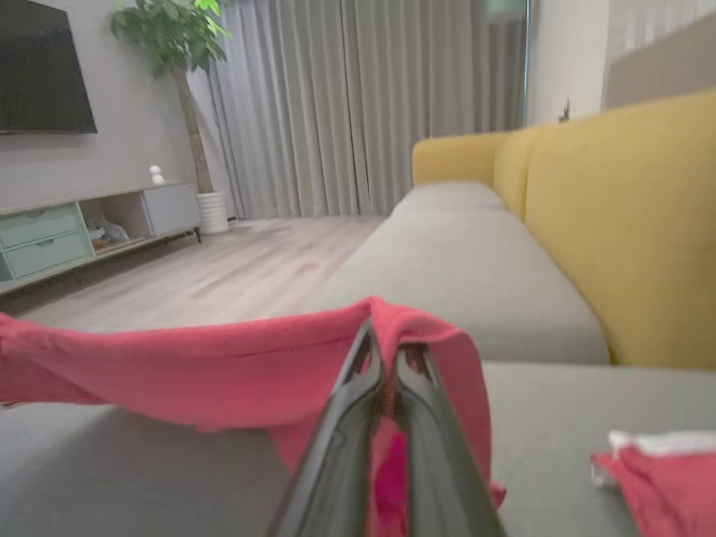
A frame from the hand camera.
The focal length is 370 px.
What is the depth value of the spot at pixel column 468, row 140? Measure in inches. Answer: about 104.5in
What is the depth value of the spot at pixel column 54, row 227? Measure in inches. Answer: about 78.5in
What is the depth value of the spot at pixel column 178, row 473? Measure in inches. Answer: about 11.4in
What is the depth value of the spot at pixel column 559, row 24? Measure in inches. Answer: about 80.8in
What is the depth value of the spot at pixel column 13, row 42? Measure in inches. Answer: about 80.4in
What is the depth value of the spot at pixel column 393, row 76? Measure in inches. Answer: about 132.0in
